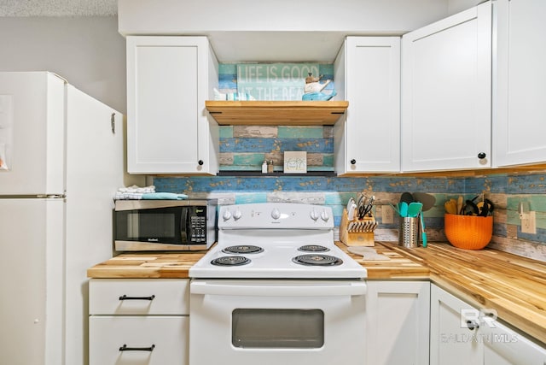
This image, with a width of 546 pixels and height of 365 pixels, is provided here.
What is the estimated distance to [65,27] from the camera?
6.63ft

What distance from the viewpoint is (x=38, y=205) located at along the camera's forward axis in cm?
111

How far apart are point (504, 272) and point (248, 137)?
162cm

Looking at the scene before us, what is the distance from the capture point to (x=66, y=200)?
121 centimetres

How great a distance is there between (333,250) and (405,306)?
49 cm

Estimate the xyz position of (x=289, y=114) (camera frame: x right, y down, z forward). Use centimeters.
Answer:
(10, -43, 177)

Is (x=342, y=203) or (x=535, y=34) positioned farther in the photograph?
(x=342, y=203)

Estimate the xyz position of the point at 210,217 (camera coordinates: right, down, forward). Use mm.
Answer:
(-391, 218, 1754)

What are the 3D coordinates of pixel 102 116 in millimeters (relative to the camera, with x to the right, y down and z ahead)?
(-907, -350, 1499)

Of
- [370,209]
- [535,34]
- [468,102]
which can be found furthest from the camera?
[370,209]

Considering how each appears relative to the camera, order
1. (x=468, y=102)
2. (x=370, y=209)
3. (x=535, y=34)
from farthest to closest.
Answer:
(x=370, y=209) → (x=468, y=102) → (x=535, y=34)

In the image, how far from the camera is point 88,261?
1367 millimetres

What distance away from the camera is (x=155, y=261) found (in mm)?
1455

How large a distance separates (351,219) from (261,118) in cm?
89

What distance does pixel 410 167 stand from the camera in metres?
1.64

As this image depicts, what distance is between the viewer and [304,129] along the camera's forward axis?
2.05 meters

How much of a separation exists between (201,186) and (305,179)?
0.75 meters

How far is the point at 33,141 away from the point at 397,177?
2050mm

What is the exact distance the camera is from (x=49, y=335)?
1.13 metres

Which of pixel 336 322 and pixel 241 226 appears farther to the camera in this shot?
pixel 241 226

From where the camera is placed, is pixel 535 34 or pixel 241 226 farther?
pixel 241 226

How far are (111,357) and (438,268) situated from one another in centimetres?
159

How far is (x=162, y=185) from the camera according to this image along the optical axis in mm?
2033
